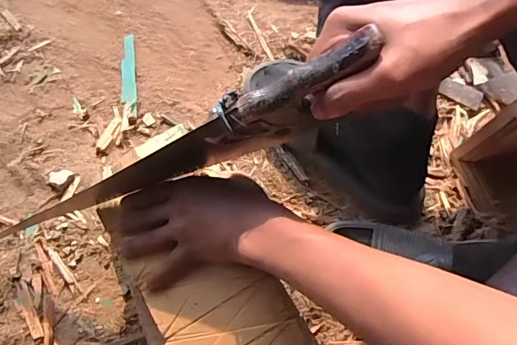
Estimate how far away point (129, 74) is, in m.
0.62
